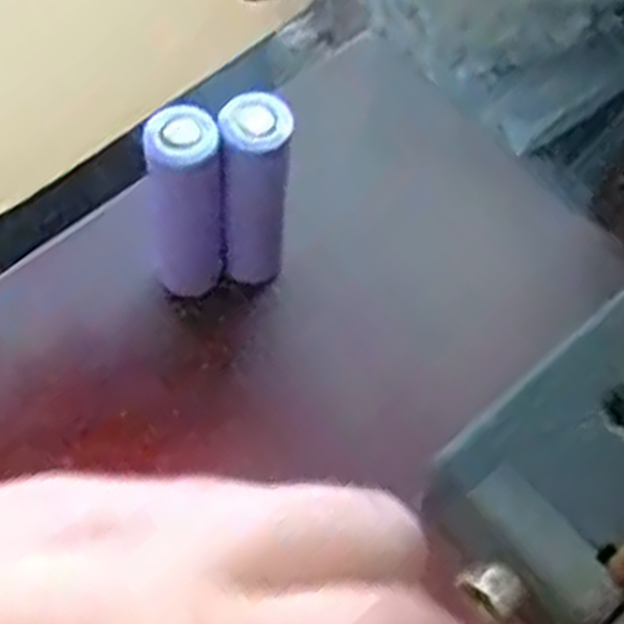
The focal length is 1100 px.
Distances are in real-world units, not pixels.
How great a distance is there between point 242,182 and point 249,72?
141 mm

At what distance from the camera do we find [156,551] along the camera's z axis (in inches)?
6.21

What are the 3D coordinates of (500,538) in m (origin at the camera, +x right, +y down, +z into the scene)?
(0.024, 0.029, 0.142)

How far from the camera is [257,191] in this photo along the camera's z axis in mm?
225

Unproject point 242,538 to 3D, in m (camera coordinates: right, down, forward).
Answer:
(-0.010, 0.034, 0.164)

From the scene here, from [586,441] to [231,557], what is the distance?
0.053 meters

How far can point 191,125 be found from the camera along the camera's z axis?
20.7 cm

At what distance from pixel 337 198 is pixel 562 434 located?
26.6 cm

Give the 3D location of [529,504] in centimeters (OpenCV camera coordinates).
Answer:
(2.8, 2.4, 14.1)

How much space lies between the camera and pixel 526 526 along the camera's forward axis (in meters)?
0.141

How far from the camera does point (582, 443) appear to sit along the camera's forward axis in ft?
0.471

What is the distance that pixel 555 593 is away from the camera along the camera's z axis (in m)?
0.139

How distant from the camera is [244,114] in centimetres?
21.0

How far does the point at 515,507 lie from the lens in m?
0.141

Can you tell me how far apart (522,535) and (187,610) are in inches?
1.81

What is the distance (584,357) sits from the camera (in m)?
0.151
